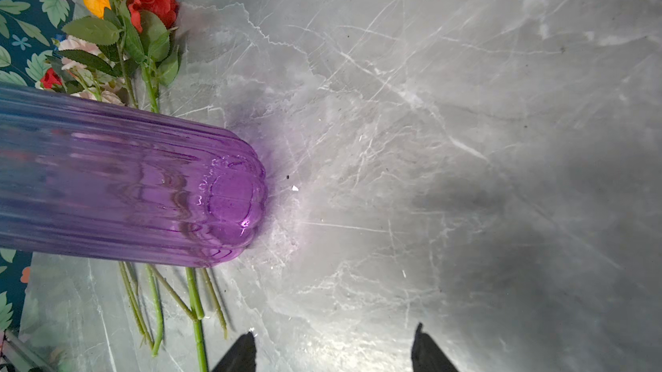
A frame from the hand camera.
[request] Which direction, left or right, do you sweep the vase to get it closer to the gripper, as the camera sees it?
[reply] right
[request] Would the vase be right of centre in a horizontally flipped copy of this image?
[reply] yes
